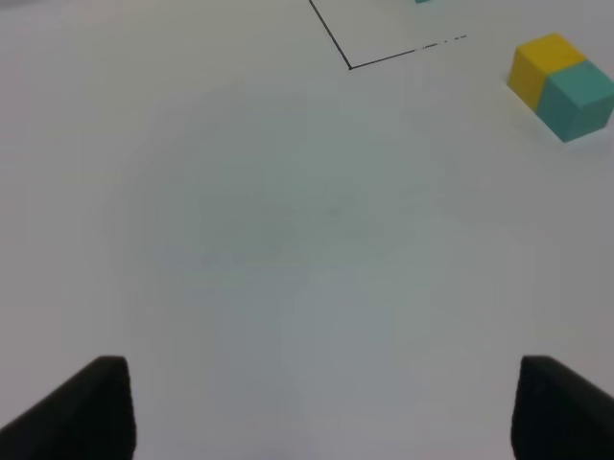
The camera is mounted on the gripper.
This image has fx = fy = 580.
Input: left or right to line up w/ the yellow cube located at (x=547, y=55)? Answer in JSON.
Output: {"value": "right"}
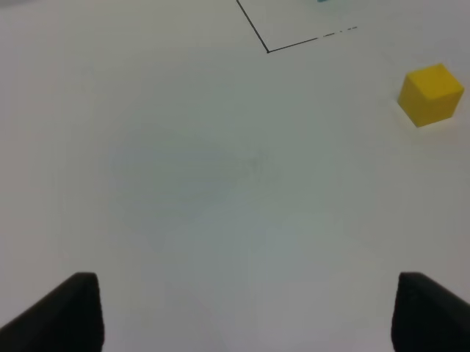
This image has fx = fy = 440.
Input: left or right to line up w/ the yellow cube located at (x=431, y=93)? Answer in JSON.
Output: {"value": "right"}
